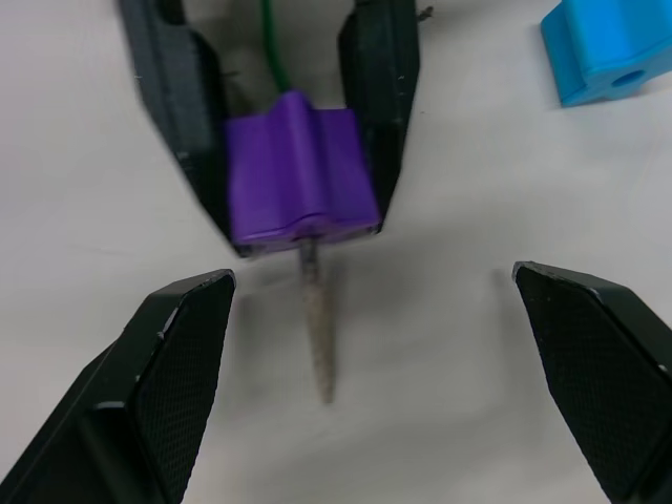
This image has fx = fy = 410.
range to the blue block at <609, 48> - 10.2 cm.
point <265, 72> camera range - 11.4 cm.
farther of point <207, 406> and point <574, 138> - Point <574, 138>.
dist point <207, 406> to point <265, 72> - 8.7 cm.
point <455, 419> depth - 10.1 cm.
depth at point <210, 116> - 8.3 cm.
point <382, 160> depth (from camera) - 9.0 cm.
